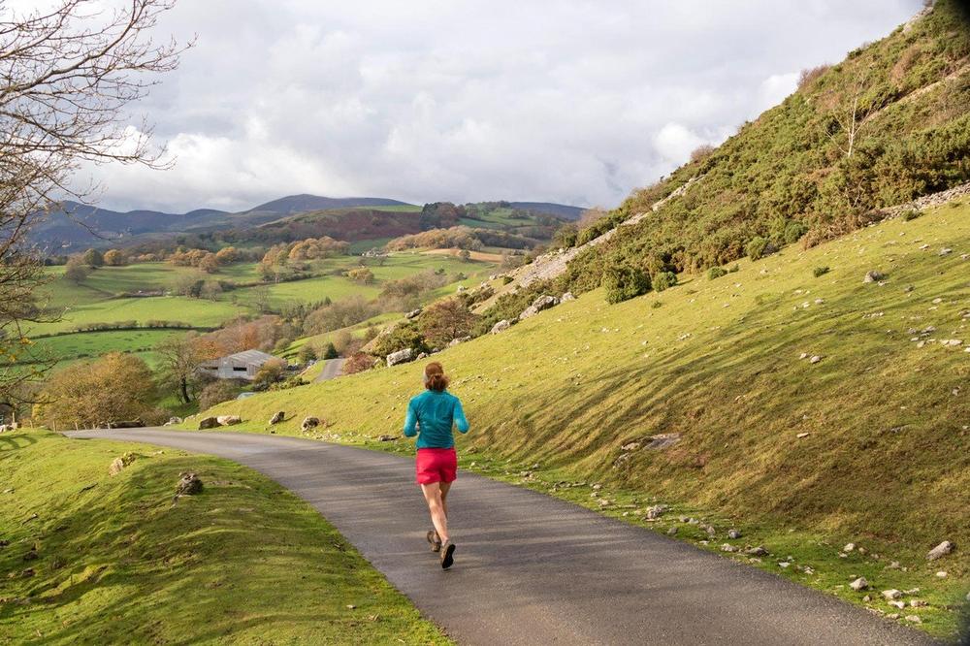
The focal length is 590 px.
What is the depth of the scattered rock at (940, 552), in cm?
748.4
